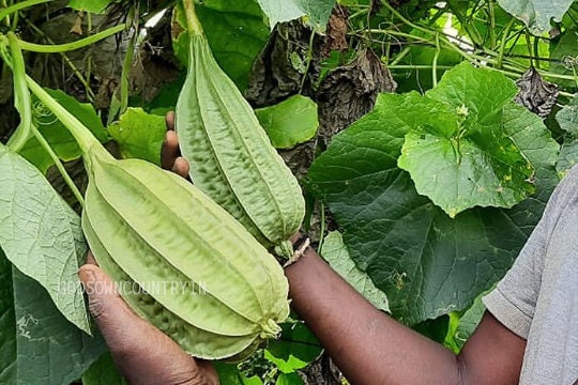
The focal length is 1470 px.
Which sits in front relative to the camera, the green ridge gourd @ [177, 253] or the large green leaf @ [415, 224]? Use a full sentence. Measured from the camera, the closer of the green ridge gourd @ [177, 253] and the large green leaf @ [415, 224] is the green ridge gourd.
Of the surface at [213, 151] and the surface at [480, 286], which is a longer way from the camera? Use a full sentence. Comparing the surface at [480, 286] and the surface at [213, 151], the more distant object is the surface at [480, 286].
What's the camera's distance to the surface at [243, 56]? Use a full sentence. The photo places the surface at [243, 56] at a depth of 5.0ft.
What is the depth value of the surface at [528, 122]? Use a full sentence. The distance between the lens and the surface at [528, 122] is 4.9ft.
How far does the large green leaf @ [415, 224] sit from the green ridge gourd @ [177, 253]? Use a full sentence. The distance separating the green ridge gourd @ [177, 253] and the large green leaf @ [415, 224] is roughly 1.4ft.
